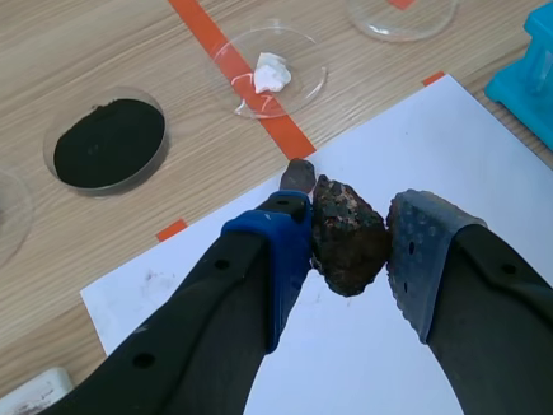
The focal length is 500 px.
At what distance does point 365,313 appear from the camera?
0.29 m

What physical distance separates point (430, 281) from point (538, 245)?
0.21 metres

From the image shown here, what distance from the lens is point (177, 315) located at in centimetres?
8.7

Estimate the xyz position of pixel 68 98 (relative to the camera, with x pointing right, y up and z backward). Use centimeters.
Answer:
(-16.2, 8.5, -39.9)

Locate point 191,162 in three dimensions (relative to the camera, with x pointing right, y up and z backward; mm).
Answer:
(-59, 32, -356)

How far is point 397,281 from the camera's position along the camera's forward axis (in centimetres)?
14.0

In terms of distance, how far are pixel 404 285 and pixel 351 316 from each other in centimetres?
16.0

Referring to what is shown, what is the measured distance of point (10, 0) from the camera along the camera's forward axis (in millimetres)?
462

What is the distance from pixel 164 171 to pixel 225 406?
27.5 centimetres

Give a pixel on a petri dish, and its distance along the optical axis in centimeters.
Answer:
[107, 144], 36.9 centimeters

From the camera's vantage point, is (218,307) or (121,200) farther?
(121,200)

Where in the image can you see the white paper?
(403, 322)

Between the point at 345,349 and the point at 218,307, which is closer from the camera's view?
the point at 218,307

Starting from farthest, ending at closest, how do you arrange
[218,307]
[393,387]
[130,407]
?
[393,387]
[218,307]
[130,407]

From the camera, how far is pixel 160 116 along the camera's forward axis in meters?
0.37

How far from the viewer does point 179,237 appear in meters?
0.33

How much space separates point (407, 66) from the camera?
37.4 centimetres

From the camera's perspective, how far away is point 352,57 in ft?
1.26

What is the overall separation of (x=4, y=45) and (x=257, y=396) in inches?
14.33
